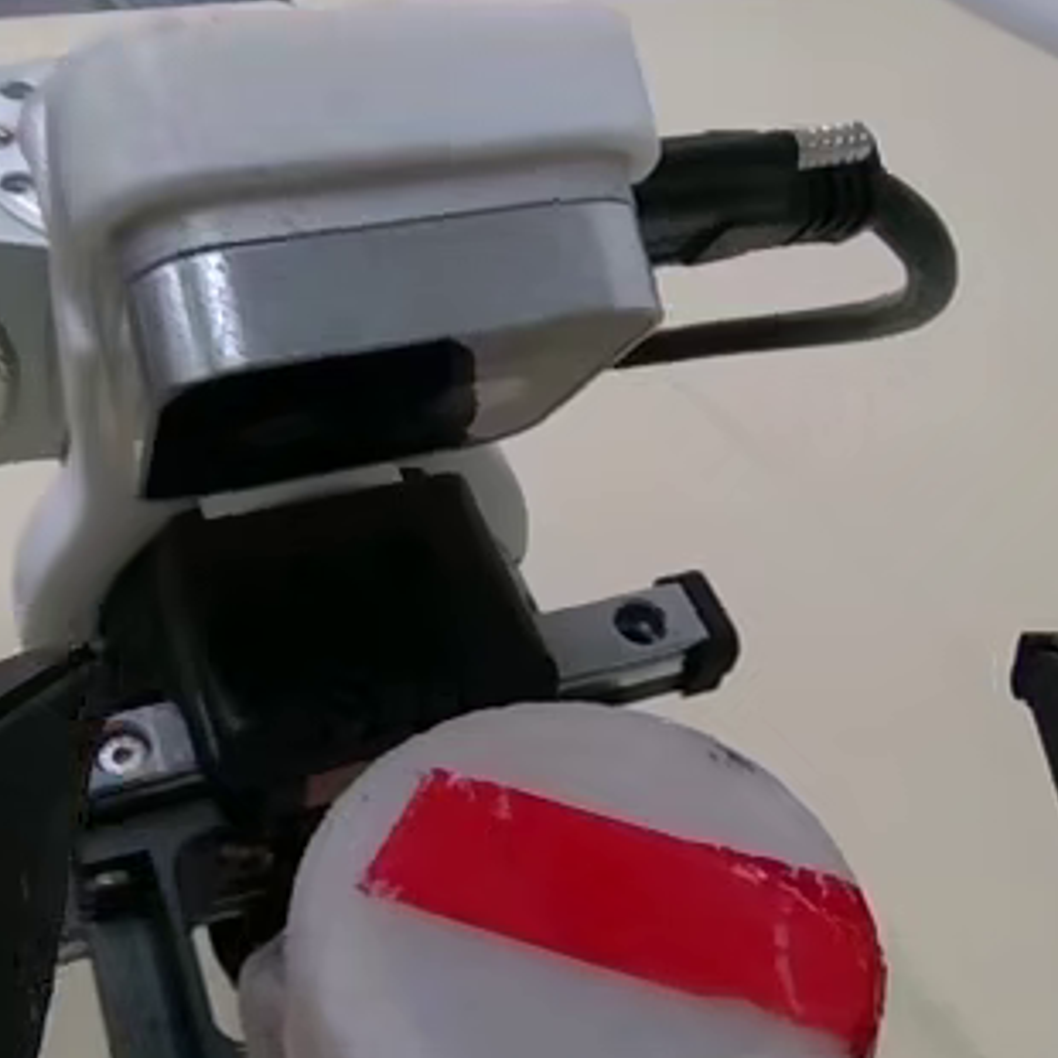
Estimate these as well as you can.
<question>How long is the red label strip please, in centimetres?</question>
<answer>3.3 cm</answer>
<question>Guess how far the red label strip is from the lens. (Unit: centimetres)</question>
<answer>8.6 cm</answer>
